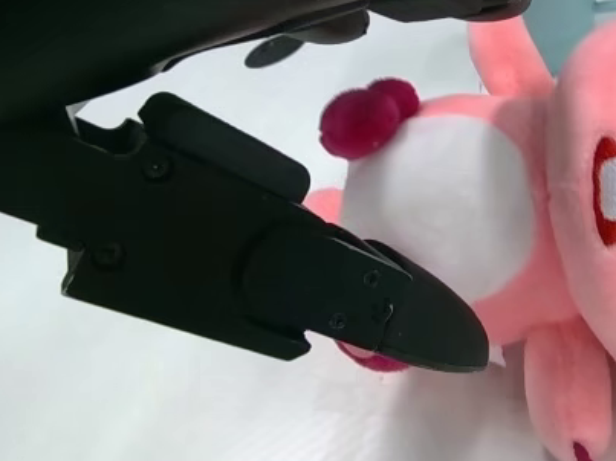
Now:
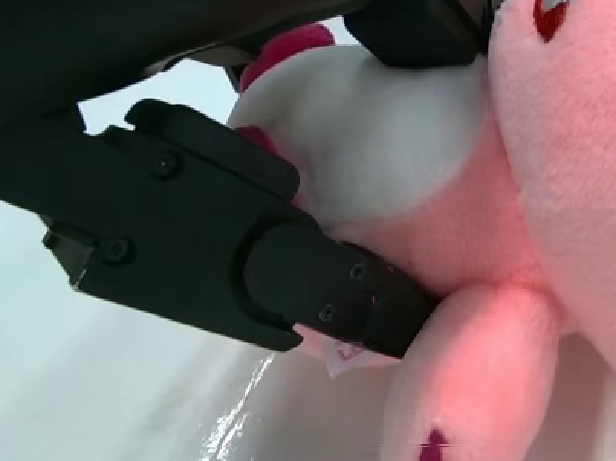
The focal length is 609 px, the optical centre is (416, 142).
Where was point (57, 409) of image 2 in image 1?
[265, 409]
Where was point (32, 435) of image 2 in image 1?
[256, 427]
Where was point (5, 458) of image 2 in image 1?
[243, 443]
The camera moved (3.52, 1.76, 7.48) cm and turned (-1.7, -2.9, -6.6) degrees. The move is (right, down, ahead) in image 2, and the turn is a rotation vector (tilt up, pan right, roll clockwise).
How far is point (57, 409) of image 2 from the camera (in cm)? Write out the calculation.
Same point in image 1: (265, 409)
Lens distortion: small
With the camera's turn undone = (265, 409) rotated by (1.7, 2.9, 6.6) degrees = (271, 368)
Parallax in x = 271 - 57 = 214 px
Pixels from centre = 271 - 416 = -145 px
Depth = (focal length × move right - pixels from centre × move ahead) / parallax = (609 × 3.52 - (-145) × 7.48) / 214 = (2143.68 - (-1084.6)) / 214 = 3228.28 / 214 = 15.1 cm
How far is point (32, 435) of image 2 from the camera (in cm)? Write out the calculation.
Same point in image 1: (256, 427)
Lens distortion: small
With the camera's turn undone = (256, 427) rotated by (1.7, 2.9, 6.6) degrees = (261, 384)
Parallax in x = 261 - 32 = 229 px
Pixels from centre = 261 - 416 = -155 px
Depth = (focal length × move right - pixels from centre × move ahead) / parallax = (609 × 3.52 - (-155) × 7.48) / 229 = (2143.68 - (-1159.4)) / 229 = 3303.08 / 229 = 14.4 cm
